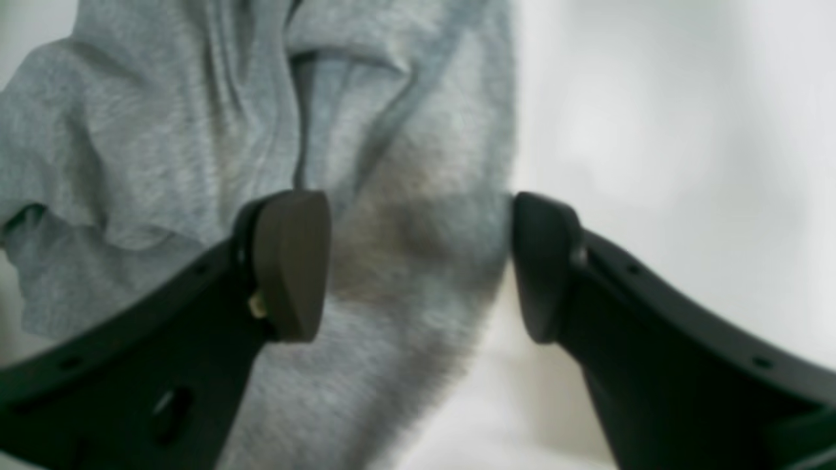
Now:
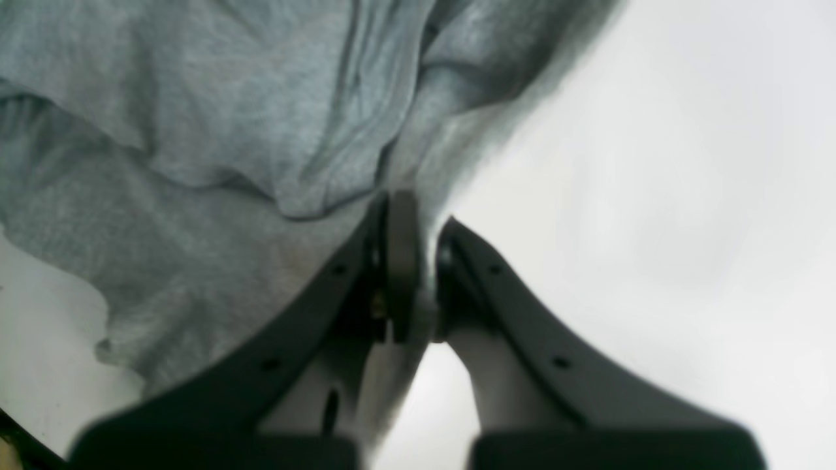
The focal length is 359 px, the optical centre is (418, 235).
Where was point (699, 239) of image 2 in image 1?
[820, 286]
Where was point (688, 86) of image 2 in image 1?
[756, 37]
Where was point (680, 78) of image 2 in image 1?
[740, 27]
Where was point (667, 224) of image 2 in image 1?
[756, 267]
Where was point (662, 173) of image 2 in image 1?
[733, 188]
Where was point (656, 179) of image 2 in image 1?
[724, 197]
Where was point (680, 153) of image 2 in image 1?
[761, 149]
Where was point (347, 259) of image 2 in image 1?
on the gripper
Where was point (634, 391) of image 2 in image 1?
on the gripper
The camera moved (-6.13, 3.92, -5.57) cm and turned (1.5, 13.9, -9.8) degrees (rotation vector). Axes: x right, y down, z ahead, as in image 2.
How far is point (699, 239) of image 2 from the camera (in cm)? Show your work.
Match in image 1: (820, 286)
Lens distortion: too large to triangulate
Depth ≈ 20.4 cm
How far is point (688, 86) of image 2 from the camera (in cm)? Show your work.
Match in image 1: (756, 37)
Lens distortion: small
Without the rotation = (756, 37) rotated by (-1.5, -13.9, 9.8) degrees = (639, 124)
Parallax in x = 639 - 688 = -49 px
Pixels from centre = 639 - 418 = 221 px
Depth = (focal length · move right - pixels from centre · move ahead) / parallax = (359 · (-6.13) - 221 · (-5.57)) / (-49) = (-2200.67 - (-1230.97)) / (-49) = -969.7 / (-49) = 19.8 cm
